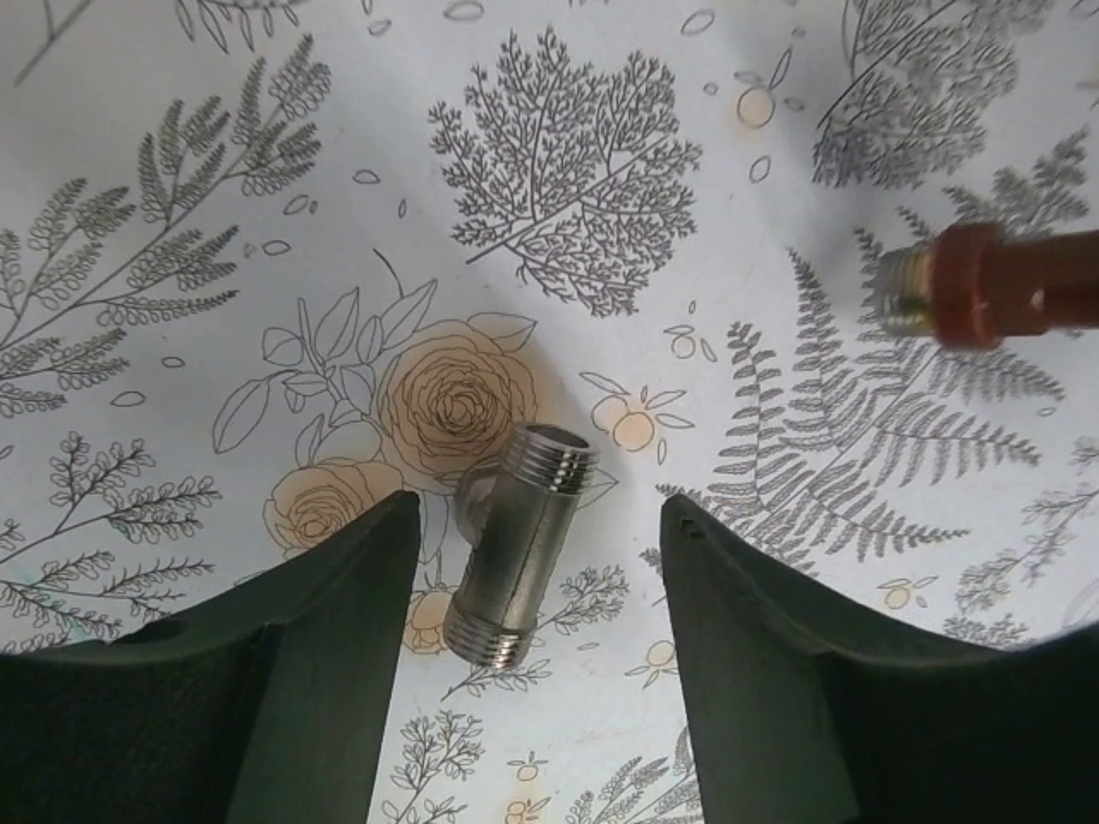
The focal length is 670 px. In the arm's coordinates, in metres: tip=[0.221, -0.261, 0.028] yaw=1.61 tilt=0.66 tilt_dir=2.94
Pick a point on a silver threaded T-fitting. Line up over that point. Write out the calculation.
Silver threaded T-fitting: at (516, 546)
Where the gripper would land: (536, 503)
Offset right in the image ≈ -0.006 m
Offset up in the image ≈ -0.005 m
Image right, in the arm's axes = (cos(yaw), sin(yaw)) = (cos(1.61), sin(1.61)) = (-0.039, 0.999)
Image up, in the arm's axes = (-sin(yaw), cos(yaw)) = (-0.999, -0.039)
Move = offset right × image right + offset up × image up = -0.006 × (-0.039, 0.999) + (-0.005) × (-0.999, -0.039) = (0.005, -0.006) m
Target = tip + move = (0.221, -0.261) + (0.005, -0.006) = (0.226, -0.267) m
Distance to move = √(0.005² + (-0.006)²) = 0.008 m
Lined up to begin with (within 0.02 m)? 0.008 < 0.02, so yes
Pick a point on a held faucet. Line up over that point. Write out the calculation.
Held faucet: at (1005, 289)
Where the gripper would land: (536, 503)
Offset right in the image ≈ 0.088 m
Offset up in the image ≈ 0.048 m
Image right, in the arm's axes = (cos(yaw), sin(yaw)) = (cos(1.61), sin(1.61)) = (-0.039, 0.999)
Image up, in the arm's axes = (-sin(yaw), cos(yaw)) = (-0.999, -0.039)
Move = offset right × image right + offset up × image up = 0.088 × (-0.039, 0.999) + 0.048 × (-0.999, -0.039) = (-0.051, 0.086) m
Target = tip + move = (0.221, -0.261) + (-0.051, 0.086) = (0.170, -0.175) m
Distance to move = √((-0.051)² + 0.086²) = 0.100 m
Lined up to begin with (within 0.02 m)? 0.100 ≥ 0.02, so no
